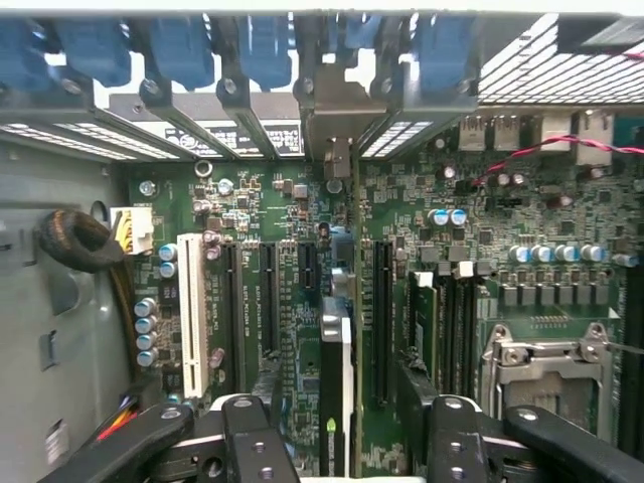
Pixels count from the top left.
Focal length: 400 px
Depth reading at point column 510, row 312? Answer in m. It's about 0.221 metres away.
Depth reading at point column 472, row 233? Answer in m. It's about 0.217 metres away.
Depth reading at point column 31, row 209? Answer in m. It's about 0.149 metres away.
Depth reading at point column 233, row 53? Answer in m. It's about 0.098 metres away.
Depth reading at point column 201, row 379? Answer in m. It's about 0.208 metres away.
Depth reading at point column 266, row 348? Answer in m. It's about 0.218 metres away.
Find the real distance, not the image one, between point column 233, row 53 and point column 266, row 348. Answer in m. Looks like 0.160 metres.
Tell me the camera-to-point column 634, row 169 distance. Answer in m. It's roughly 0.216 metres from the lens.
